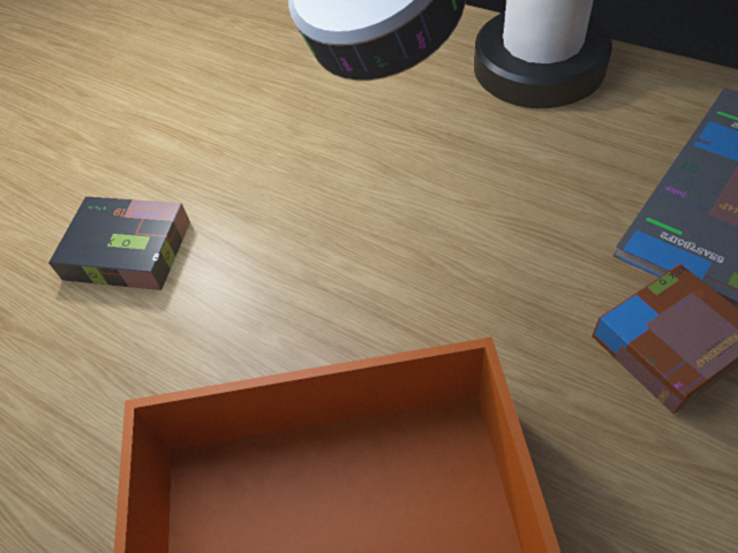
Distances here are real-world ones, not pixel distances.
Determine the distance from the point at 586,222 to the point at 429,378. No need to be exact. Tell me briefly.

Estimated: 22 cm.

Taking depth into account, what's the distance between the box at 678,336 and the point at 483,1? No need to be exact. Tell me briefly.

Straight line: 203 cm.

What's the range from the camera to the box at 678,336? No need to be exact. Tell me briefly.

Close to 45 cm.

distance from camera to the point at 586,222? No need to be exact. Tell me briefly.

The depth is 55 cm.

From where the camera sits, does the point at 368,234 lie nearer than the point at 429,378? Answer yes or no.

no

